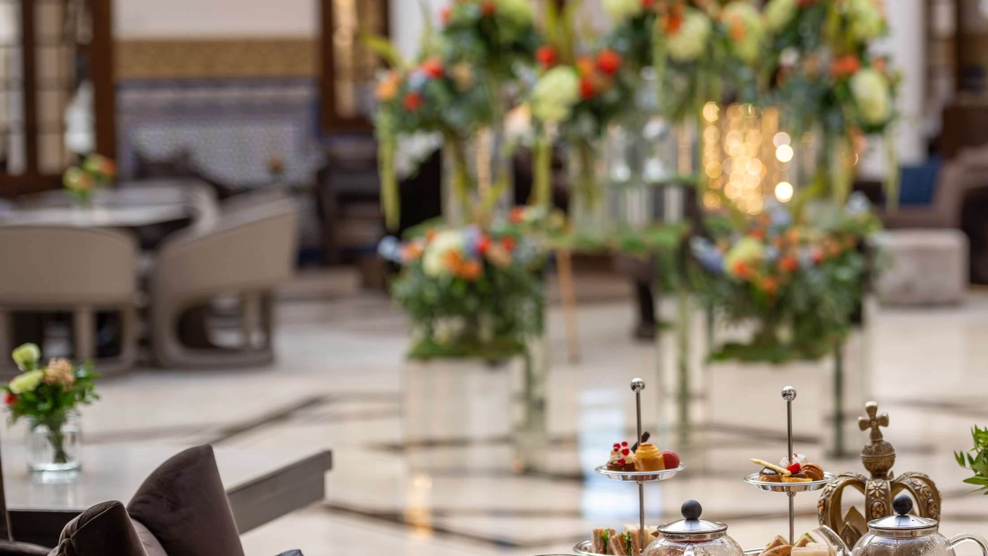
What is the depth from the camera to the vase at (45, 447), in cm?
541.0
